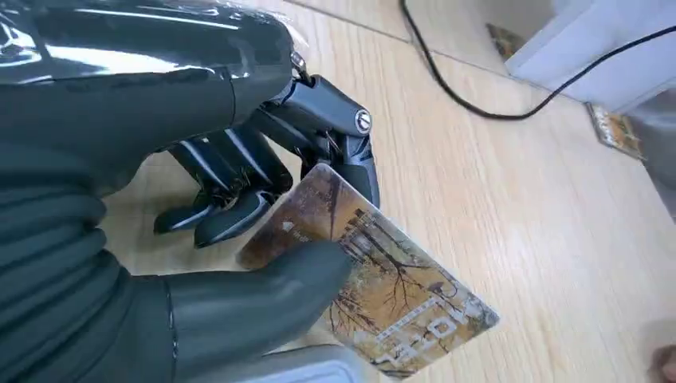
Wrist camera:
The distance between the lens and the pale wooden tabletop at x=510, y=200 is 0.253 m.
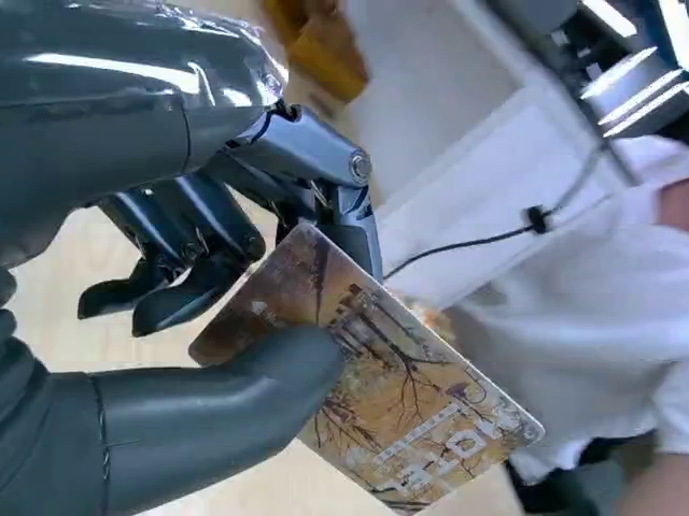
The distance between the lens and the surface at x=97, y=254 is 0.270 m.
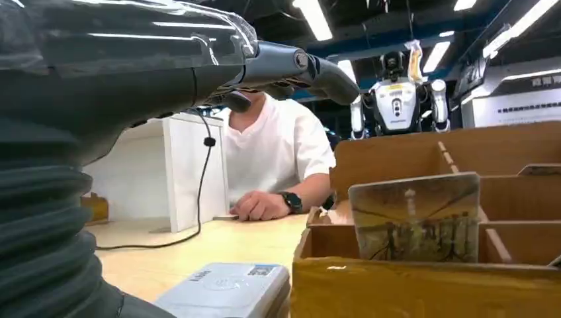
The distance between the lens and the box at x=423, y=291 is 0.123 m.
